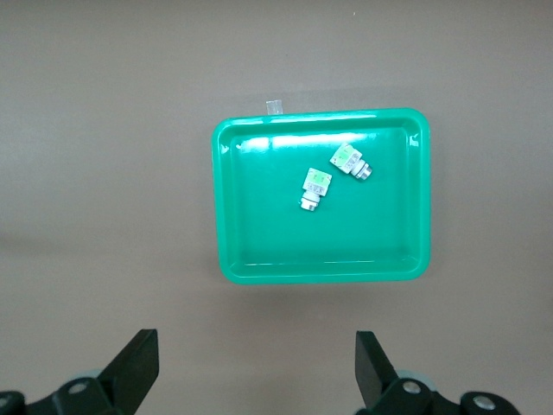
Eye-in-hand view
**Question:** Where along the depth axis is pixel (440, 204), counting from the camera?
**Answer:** Its depth is about 54.0cm.

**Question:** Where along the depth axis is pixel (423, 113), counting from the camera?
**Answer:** Its depth is about 52.3cm.

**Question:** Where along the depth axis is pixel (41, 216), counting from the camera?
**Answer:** Its depth is about 58.8cm.

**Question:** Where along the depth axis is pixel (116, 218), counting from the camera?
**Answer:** Its depth is about 57.9cm.

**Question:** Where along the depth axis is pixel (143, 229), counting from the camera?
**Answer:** Its depth is about 57.9cm.

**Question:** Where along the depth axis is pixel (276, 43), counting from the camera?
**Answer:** Its depth is about 52.1cm.

